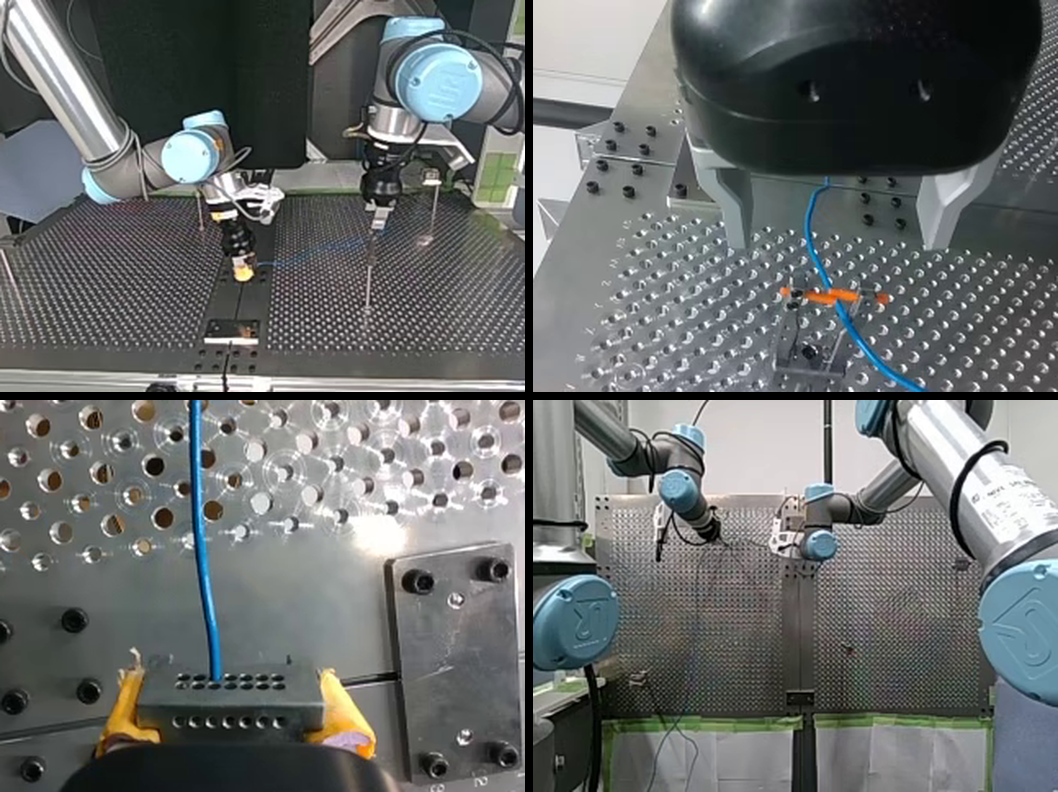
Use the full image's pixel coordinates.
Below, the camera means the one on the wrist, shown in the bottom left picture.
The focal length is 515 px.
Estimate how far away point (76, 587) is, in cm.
20.8
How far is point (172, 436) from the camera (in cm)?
20.1
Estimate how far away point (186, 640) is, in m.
0.214
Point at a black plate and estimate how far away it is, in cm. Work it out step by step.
Position in the image: (457, 657)
Opposite edges: (447, 549), (468, 778)
Size in the image = sqrt((468 - 447)^2 + (778 - 549)^2) = 230 px
True size: about 10.1 cm
Distance from the camera = focal length * true size / size in the image = 515 * 10.1 / 230 = 22.6 cm
